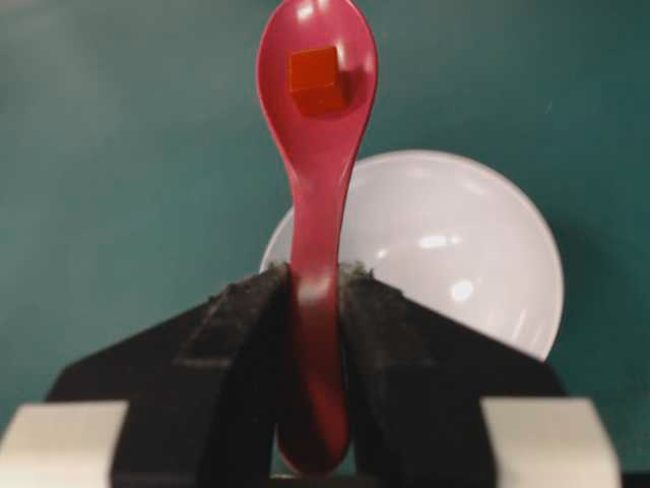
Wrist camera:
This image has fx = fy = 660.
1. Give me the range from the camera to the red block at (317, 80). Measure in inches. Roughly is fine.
6in.
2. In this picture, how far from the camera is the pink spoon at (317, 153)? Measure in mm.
166mm.
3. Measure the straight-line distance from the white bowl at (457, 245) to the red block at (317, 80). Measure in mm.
233mm.
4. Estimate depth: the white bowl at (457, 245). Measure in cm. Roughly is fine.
38cm.
